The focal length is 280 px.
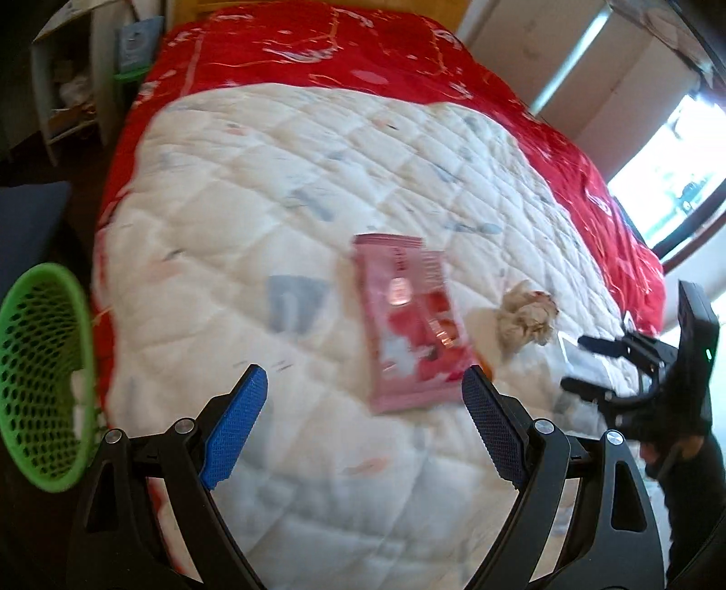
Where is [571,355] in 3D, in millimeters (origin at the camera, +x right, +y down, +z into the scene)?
(232, 70, 246)

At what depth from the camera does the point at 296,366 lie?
6.04 inches

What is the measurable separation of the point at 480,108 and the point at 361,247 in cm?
86.7

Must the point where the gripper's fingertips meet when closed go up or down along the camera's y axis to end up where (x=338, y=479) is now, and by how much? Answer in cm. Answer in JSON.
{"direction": "down", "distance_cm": 6.7}

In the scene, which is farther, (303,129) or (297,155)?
(303,129)

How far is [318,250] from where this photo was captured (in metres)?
0.20

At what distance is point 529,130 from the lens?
85.0 cm

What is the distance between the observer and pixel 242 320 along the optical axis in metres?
0.15

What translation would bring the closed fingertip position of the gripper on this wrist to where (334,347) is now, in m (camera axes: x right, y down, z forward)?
(-0.018, -0.001, 0.039)

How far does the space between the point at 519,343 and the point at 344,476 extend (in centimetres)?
17.7

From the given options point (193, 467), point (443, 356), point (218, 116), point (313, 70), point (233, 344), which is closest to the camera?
point (193, 467)

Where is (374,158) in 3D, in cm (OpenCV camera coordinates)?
(1.1, -15.9, 30.4)

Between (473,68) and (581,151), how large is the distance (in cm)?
68.6

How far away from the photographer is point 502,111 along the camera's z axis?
2.767 feet

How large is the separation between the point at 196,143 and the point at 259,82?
22.4cm

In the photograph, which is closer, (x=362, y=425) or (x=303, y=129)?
(x=362, y=425)

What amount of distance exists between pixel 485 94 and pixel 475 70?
10.61 inches

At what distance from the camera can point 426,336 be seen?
18.0cm

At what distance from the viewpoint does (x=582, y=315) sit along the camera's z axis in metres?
0.32

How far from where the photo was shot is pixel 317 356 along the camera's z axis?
6.39 inches

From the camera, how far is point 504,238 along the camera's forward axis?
1.039 feet

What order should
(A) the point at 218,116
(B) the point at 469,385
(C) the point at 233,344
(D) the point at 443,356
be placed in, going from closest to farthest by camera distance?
(B) the point at 469,385
(C) the point at 233,344
(D) the point at 443,356
(A) the point at 218,116

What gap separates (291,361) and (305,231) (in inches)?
3.96

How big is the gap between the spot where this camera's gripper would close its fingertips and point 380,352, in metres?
0.04

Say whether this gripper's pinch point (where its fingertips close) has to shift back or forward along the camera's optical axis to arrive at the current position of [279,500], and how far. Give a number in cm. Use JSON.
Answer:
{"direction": "back", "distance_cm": 1.9}

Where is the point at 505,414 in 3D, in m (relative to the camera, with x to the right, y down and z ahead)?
(0.045, 0.039, 0.077)
